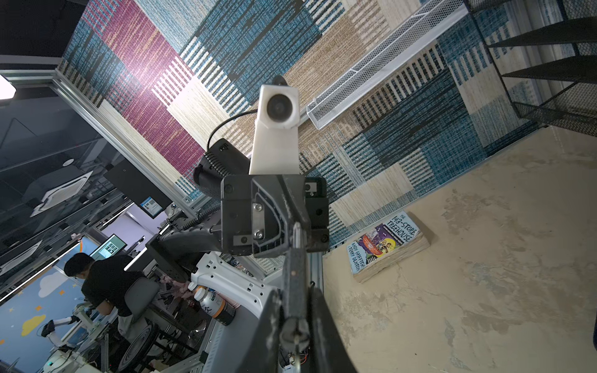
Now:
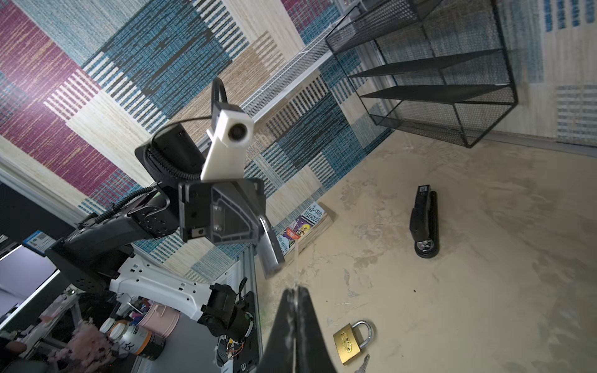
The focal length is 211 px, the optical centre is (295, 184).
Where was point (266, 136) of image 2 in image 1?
[351, 126]
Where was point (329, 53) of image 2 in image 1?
[461, 12]
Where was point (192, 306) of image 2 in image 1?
[258, 309]
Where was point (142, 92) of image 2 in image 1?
[228, 77]
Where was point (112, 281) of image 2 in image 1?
[192, 274]
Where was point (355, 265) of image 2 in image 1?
[465, 321]
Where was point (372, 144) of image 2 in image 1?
[499, 142]
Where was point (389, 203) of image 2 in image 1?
[535, 243]
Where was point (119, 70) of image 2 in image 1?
[209, 54]
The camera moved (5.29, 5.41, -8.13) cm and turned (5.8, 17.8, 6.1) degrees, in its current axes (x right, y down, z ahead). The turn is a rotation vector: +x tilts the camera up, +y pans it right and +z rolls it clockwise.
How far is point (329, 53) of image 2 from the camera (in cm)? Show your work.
Match in image 1: (461, 12)
Lens distortion: small, but non-square pixels can throw off triangulation
Depth by eye ≈ 60.3 cm
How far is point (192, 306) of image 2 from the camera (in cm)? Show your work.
Match in image 1: (258, 309)
Lens distortion: small, but non-square pixels can throw off triangulation
Depth by eye ≈ 45.8 cm
